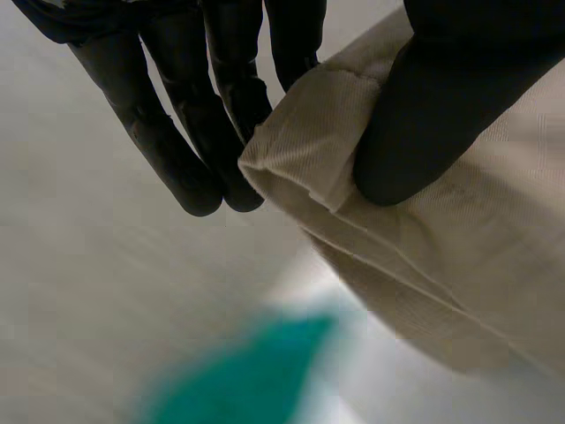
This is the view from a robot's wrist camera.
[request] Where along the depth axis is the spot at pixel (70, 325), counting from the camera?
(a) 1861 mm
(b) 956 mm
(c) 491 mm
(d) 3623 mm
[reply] c
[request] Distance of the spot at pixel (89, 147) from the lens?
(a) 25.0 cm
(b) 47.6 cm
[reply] b
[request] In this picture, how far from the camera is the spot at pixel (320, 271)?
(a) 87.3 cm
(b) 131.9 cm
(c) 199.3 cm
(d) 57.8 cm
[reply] d
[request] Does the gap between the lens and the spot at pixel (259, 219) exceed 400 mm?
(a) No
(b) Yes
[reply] b
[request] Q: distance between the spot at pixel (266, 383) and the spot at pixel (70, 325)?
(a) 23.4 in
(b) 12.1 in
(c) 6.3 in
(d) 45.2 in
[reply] b
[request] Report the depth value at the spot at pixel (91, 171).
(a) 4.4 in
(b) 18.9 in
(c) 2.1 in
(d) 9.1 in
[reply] b
